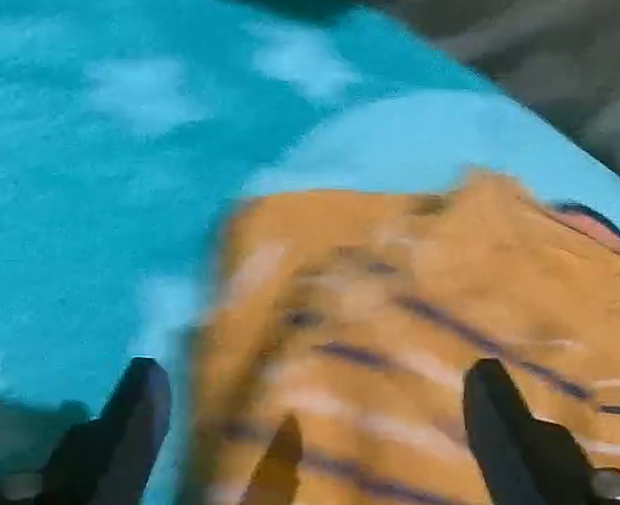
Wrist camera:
the point at (317, 431) distance from viewpoint	20 cm.
which farther the point at (82, 441) or the point at (392, 68)	The point at (392, 68).
farther from viewpoint the point at (478, 282) vs the point at (350, 68)	The point at (350, 68).
